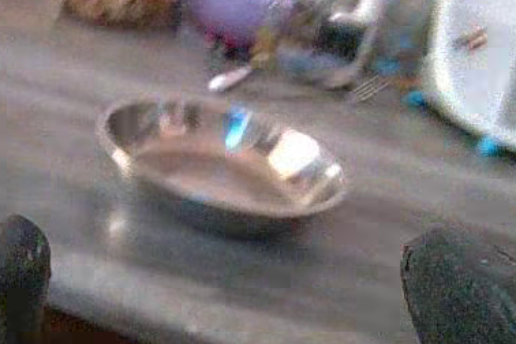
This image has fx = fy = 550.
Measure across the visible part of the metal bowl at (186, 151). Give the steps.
True size ≈ 12.7 cm
Endpoints: (104, 116), (325, 211)
Apparent size = √((325 − 104)² + (211 − 116)²) = 241 px
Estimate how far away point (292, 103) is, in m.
0.503
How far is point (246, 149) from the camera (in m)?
0.340
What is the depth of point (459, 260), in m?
0.084
